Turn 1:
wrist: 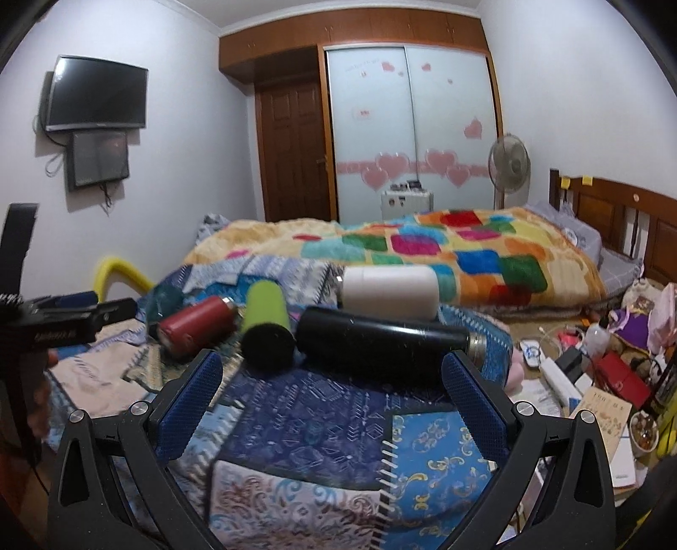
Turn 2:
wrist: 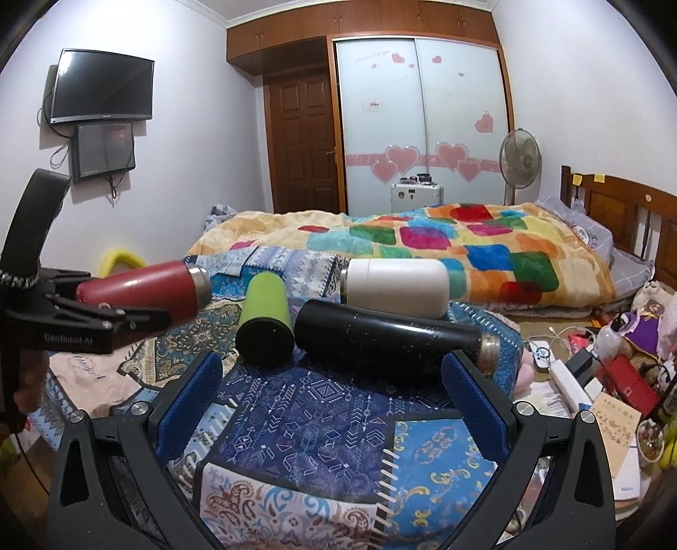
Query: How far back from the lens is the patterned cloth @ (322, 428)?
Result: Approximately 0.7 ft.
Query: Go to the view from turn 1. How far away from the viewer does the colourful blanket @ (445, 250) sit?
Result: Approximately 2.6 ft.
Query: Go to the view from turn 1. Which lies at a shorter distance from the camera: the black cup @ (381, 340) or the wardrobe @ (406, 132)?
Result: The black cup.
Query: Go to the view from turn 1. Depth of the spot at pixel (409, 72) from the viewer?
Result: Approximately 5.4 ft.
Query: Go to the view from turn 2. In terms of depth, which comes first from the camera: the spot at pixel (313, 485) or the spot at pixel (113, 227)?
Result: The spot at pixel (313, 485).
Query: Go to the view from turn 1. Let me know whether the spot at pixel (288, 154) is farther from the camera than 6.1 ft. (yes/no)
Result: Yes.
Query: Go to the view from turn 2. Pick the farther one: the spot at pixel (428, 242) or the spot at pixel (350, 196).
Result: The spot at pixel (350, 196).
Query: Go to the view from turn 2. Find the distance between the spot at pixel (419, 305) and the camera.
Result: Approximately 1.0 ft.
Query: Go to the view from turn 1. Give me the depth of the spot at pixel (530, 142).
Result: Approximately 4.2 ft.
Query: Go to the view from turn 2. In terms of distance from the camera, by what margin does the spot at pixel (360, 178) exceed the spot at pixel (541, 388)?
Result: Approximately 5.7 ft.
